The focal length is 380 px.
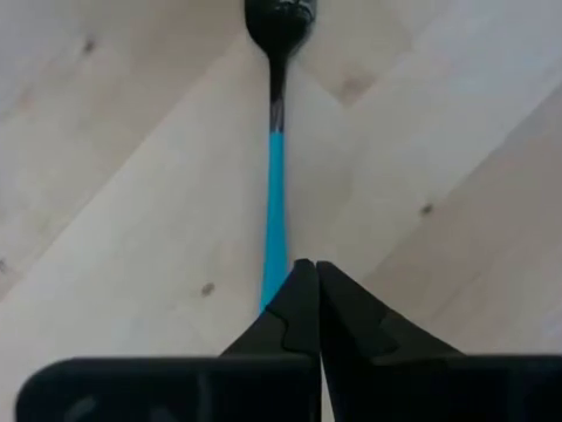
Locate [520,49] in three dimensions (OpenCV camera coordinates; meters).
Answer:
(0.080, -0.053, 0.125)

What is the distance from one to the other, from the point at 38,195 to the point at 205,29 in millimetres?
86

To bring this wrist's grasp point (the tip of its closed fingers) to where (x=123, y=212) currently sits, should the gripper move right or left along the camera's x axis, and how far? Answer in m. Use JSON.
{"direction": "left", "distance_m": 0.068}

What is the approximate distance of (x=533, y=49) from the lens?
0.409 feet

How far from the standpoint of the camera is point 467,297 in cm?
12.9

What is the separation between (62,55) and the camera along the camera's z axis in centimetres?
13.6

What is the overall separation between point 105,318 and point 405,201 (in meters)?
0.116

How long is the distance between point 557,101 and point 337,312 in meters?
0.110

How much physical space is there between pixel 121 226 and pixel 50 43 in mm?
71

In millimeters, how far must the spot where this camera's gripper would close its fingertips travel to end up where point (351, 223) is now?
30

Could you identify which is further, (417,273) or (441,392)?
(417,273)

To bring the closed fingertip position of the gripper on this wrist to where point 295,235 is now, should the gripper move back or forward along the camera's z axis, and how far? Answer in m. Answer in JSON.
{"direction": "forward", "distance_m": 0.023}

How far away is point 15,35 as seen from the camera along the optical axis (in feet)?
0.451

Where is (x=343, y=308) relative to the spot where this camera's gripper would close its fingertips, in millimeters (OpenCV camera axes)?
(2, -1, -35)

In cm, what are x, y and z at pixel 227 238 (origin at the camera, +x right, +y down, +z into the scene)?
(-1.9, 1.0, 13.5)

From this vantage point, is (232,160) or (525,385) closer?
(525,385)

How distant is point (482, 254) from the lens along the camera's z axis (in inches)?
5.05

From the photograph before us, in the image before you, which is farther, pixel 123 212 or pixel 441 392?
pixel 123 212

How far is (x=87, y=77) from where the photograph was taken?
0.136 m

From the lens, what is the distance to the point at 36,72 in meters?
0.137

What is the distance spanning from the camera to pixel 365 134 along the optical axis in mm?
130

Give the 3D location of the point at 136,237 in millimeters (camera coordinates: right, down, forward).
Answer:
(-52, 10, 137)

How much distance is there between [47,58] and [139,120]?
41 mm

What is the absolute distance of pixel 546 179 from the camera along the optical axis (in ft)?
0.413

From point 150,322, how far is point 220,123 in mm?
76
